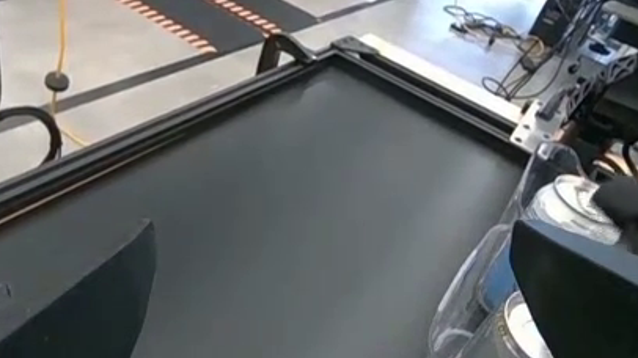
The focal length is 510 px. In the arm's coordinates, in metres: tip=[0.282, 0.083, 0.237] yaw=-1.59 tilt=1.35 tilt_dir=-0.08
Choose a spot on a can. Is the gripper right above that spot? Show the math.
Can: at (561, 206)
Spot straight below the gripper: below the image
Gap right in the image ~ 0.231 m
Gap up in the image ~ 0.220 m
Image right, in the arm's axes = (cos(yaw), sin(yaw)) = (cos(-1.59), sin(-1.59)) = (-0.019, -1.000)
Image up, in the arm's axes = (-sin(yaw), cos(yaw)) = (1.000, -0.019)
Move = gap right * image right + gap up * image up = 0.231 * (-0.019, -1.000) + 0.220 * (1.000, -0.019) = (0.216, -0.235) m
New position = tip + move = (0.282, 0.083) + (0.216, -0.235) = (0.498, -0.152) m
Length of the move = sqrt(0.216**2 + (-0.235)**2) = 0.319 m
Lined up (within 0.02 m)? 0.319 >= 0.02, so no
